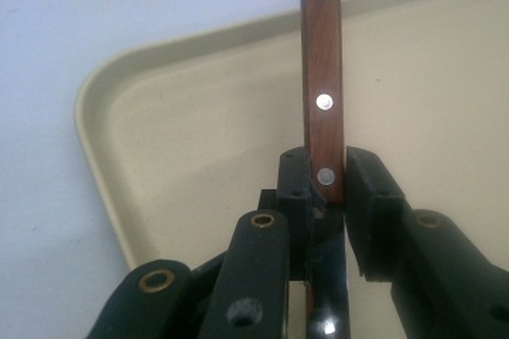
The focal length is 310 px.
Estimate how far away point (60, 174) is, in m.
0.123
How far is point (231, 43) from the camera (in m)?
0.158
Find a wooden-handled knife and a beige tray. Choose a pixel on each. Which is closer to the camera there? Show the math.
Wooden-handled knife: at (323, 91), depth ≈ 9.8 cm
Beige tray: at (208, 85), depth ≈ 14.9 cm
Compare the depths: 9.8 < 14.9
Closer: wooden-handled knife
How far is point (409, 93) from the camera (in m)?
0.178
